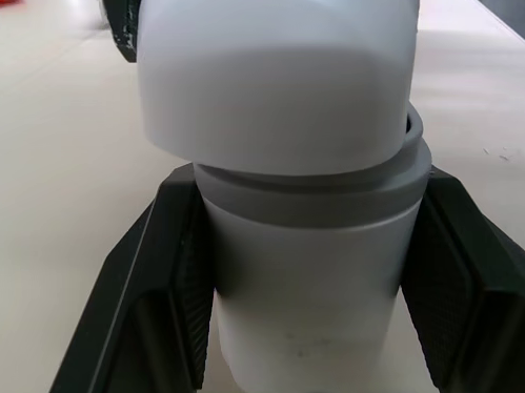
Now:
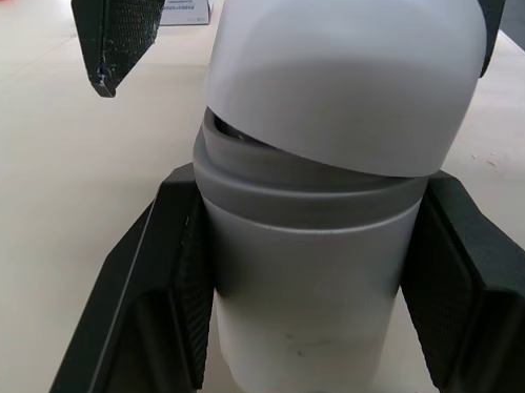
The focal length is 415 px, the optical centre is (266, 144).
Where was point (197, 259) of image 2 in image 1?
on the gripper
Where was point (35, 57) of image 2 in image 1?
[48, 59]
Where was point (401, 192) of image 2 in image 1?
on the gripper
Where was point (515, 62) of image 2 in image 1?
out of view
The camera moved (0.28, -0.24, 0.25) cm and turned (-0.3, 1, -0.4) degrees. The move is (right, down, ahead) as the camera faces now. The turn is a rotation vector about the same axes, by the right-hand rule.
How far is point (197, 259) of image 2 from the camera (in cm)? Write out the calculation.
Match in image 1: it moves with the camera, so can't triangulate
Depth by eye ≈ 6.8 cm
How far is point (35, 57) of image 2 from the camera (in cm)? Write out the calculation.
Match in image 1: (48, 59)
Lens distortion: small
Corrected for the turn = (48, 59) rotated by (0.3, -1, 0.4) degrees = (39, 54)
Disparity in x = 39 - 35 = 4 px, too small to triangulate
Depth by eye ≈ 31.6 cm
